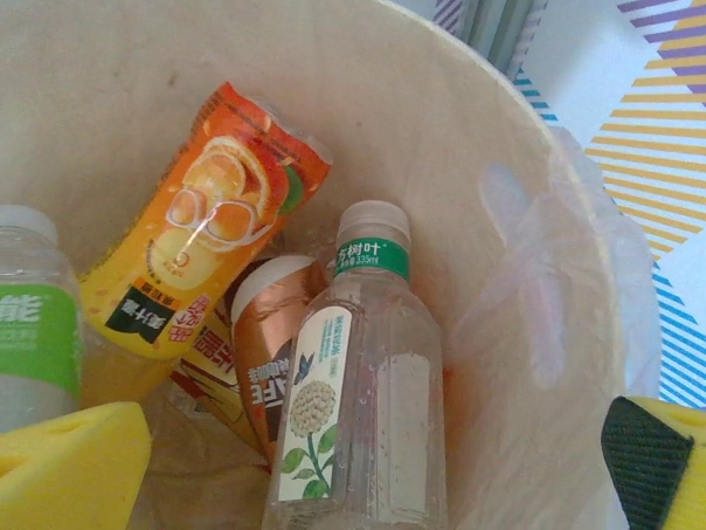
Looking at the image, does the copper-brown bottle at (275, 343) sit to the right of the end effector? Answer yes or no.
No.
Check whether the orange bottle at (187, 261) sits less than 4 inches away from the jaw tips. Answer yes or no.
No.
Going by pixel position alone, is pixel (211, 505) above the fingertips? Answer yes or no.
No.
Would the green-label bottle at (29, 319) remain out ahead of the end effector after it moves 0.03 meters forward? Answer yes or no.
Yes.
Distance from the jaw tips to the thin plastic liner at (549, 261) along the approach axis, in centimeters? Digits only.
6.6
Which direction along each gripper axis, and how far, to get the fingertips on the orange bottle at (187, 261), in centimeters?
left 8.3, down 2.2, forward 11.3
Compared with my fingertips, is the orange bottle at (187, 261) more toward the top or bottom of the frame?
Top.
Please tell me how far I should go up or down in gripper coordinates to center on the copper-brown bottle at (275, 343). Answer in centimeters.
down 6.2
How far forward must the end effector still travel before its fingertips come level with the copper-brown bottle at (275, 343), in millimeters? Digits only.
107
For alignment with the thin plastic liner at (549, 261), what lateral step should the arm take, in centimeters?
right 5.8
